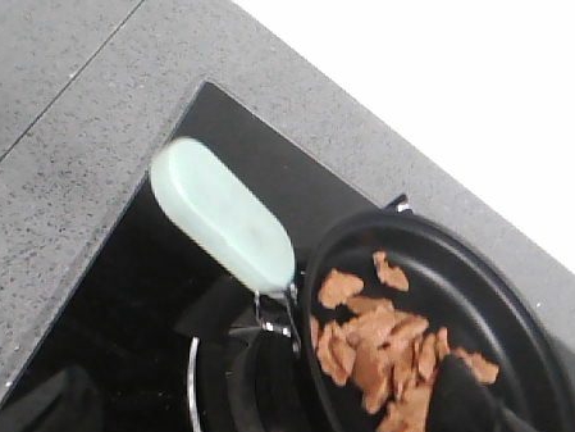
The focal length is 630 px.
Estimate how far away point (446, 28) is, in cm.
46.0
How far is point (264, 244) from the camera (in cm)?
21.9
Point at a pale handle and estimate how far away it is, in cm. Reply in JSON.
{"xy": [199, 192], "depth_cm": 20.2}
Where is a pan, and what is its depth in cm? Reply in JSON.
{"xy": [457, 291], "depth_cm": 34.8}
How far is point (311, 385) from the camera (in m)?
0.235
